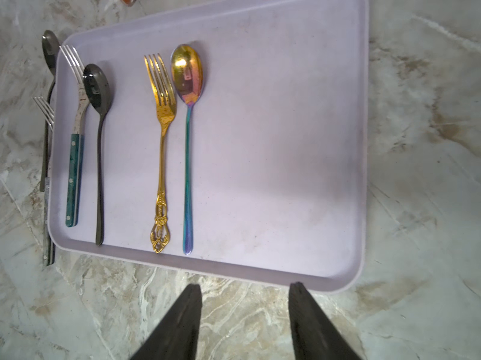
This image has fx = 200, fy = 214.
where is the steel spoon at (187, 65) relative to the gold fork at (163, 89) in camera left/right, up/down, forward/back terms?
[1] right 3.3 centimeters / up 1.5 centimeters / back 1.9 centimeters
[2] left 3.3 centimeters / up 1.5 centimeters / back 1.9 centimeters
[1]
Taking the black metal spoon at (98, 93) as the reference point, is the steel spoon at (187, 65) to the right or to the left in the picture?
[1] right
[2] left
[1]
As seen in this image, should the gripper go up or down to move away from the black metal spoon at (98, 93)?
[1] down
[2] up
[1]
